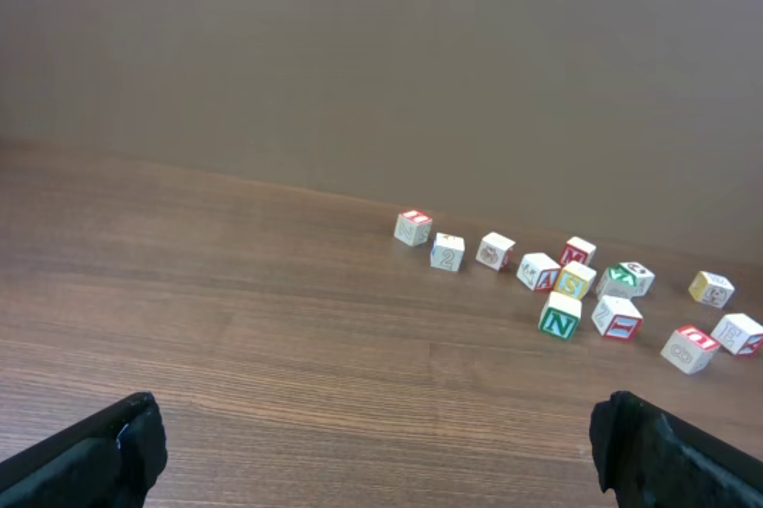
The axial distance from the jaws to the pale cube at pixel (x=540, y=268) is 36.6 cm.
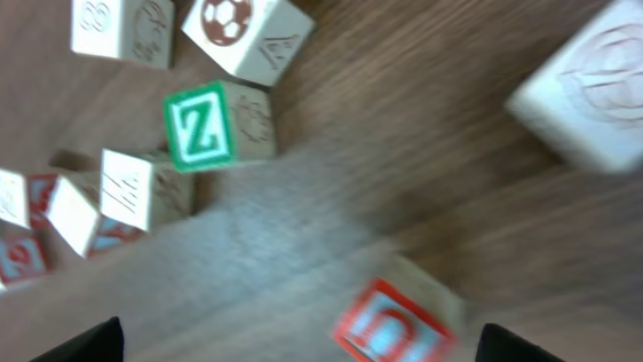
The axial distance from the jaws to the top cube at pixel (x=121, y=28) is 10.1 cm.
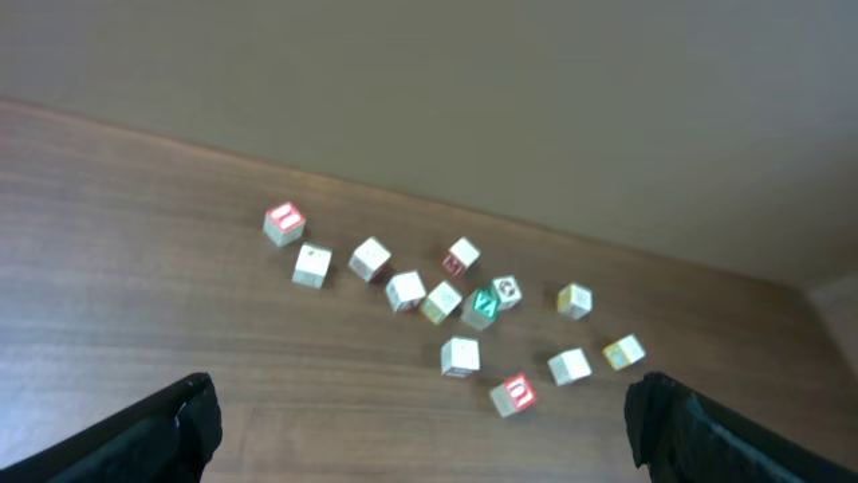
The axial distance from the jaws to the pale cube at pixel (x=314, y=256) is 32.5 cm.
